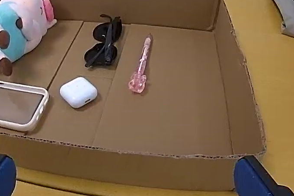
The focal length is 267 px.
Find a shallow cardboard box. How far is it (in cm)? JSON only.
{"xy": [154, 169], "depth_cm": 23.4}
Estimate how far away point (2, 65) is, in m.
0.367
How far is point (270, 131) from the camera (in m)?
0.330
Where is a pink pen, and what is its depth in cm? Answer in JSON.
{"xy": [141, 66], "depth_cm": 41.6}
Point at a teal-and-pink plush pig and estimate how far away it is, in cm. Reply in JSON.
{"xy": [8, 36], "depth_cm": 36.2}
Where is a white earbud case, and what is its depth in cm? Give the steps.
Location: (78, 93)
Edges: (65, 100), (92, 84)
Span in the image = √((92 - 65)² + (100 - 84)²) = 31 px
True span ≈ 4.4 cm
Depth = focal length · true span / span in the image = 267 · 4.4 / 31 = 37.9 cm
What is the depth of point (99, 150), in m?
0.218
